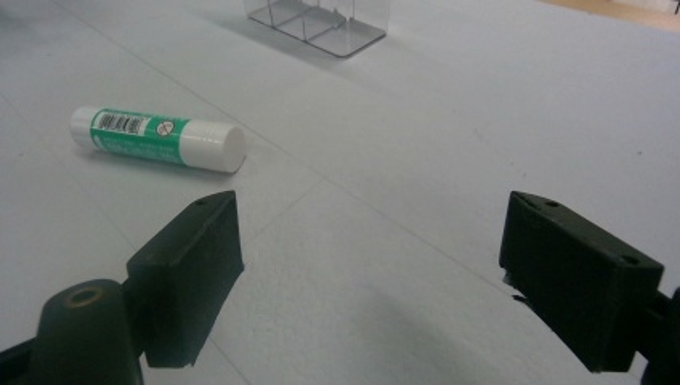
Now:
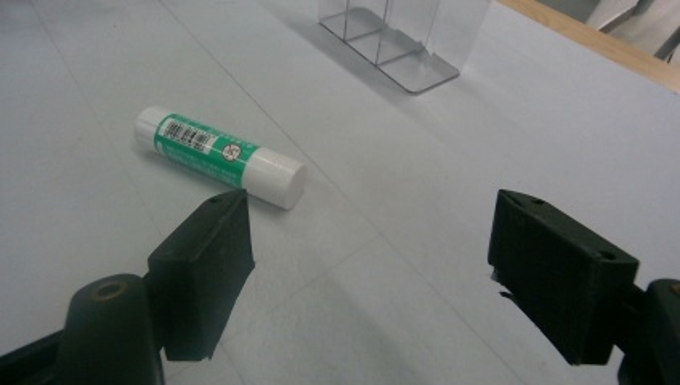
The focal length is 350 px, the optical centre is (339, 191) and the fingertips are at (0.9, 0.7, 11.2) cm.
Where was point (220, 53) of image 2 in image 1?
[154, 59]
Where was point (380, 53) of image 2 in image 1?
[307, 30]
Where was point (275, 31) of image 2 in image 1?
[206, 31]
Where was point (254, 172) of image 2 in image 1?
[189, 142]
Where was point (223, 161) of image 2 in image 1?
[158, 138]
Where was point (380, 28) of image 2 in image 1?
[305, 10]
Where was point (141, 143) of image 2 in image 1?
[80, 143]
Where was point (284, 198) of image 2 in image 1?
[223, 160]
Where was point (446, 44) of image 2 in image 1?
[367, 10]
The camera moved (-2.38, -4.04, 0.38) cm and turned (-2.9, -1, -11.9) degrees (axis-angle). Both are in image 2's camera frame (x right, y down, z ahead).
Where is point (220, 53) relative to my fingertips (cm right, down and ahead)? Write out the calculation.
Match in image 1: (154, 59)
Lens distortion: small
With the camera's turn undone = (154, 59) rotated by (2.9, 1, 11.9) degrees = (191, 4)
Disparity in y = 4 - 53 = -49 px
Pixels from centre = 4 - 191 = -187 px
Depth = (focal length × move down - pixels from centre × move ahead) / disparity = (350 × (-4.04) - (-187) × 0.38) / (-49) = (-1414 - (-71.06)) / (-49) = -1342.94 / (-49) = 27.4 cm
Right of the camera = (x - centre x) × depth / focal length = (220 - 339) × 27.4 / 350 = -9.3 cm
Down from the camera = (y - centre y) × depth / focal length = (53 - 191) × 27.4 / 350 = -10.8 cm
Offset = (right, down, depth) - fingertips = (-9.3, -10.8, 27.4) - (0.9, 0.7, 11.2) = (-10.2, -11.5, 16.2) cm
Would closing now pinch that exact spot? no
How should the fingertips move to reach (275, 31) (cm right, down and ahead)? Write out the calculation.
Match in image 1: (206, 31)
Lens distortion: small
With the camera's turn undone = (206, 31) rotated by (2.9, 1, 11.9) degrees = (248, -14)
Disparity in y = -14 - 31 = -45 px
Pixels from centre = -14 - 191 = -205 px
Depth = (focal length × move down - pixels from centre × move ahead) / disparity = (350 × (-4.04) - (-205) × 0.38) / (-45) = (-1414 - (-77.9)) / (-45) = -1336.1 / (-45) = 29.7 cm
Right of the camera ≈ -5.5 cm
Down from the camera ≈ -13.7 cm
Offset = (right, down, depth) - fingertips = (-5.5, -13.7, 29.7) - (0.9, 0.7, 11.2) = (-6.4, -14.4, 18.5) cm
Would closing now pinch that exact spot? no
